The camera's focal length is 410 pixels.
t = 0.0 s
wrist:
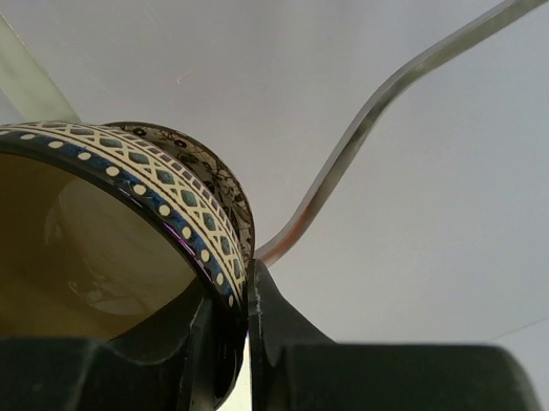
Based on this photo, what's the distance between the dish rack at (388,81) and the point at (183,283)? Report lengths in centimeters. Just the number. 15.9
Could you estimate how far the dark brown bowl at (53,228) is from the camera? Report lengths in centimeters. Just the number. 15.5
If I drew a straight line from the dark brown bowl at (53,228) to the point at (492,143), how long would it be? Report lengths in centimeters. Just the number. 37.2
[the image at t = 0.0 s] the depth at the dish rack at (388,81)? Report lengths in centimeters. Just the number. 23.3
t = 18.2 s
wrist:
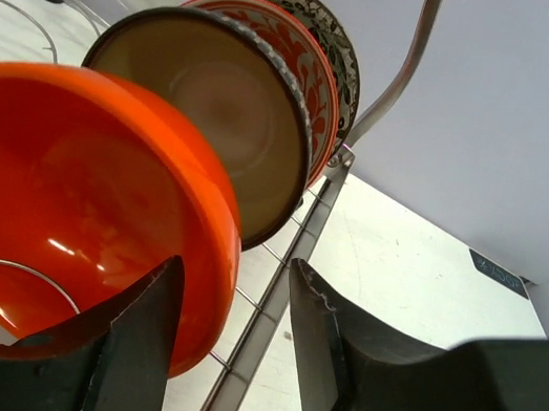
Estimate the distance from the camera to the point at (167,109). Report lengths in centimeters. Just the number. 11.7
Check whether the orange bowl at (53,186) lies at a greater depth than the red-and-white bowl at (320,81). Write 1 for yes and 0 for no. 0
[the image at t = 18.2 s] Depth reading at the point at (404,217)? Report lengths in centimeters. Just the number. 47.0
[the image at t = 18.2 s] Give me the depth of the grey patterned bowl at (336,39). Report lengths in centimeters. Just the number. 22.2
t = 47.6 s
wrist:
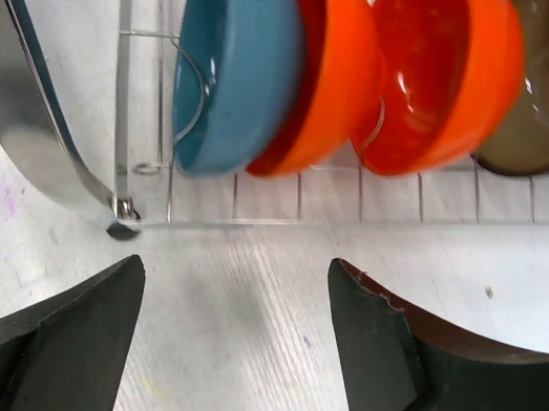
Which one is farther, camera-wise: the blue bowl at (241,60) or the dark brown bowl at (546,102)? dark brown bowl
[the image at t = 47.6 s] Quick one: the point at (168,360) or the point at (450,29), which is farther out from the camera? point at (168,360)
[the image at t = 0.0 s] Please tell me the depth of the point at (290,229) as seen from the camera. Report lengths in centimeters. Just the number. 26.2
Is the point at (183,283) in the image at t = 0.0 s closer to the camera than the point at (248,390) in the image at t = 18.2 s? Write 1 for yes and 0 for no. 1
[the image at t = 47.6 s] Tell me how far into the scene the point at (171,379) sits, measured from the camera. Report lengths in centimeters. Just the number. 26.0
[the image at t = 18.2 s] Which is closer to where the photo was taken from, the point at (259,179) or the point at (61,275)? point at (61,275)
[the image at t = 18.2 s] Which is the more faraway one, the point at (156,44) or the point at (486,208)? point at (486,208)
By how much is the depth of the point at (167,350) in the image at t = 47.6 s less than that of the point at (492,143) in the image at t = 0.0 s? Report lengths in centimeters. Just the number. 12.2
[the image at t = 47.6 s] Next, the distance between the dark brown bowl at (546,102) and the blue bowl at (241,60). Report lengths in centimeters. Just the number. 21.0
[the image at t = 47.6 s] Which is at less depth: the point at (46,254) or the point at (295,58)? point at (295,58)
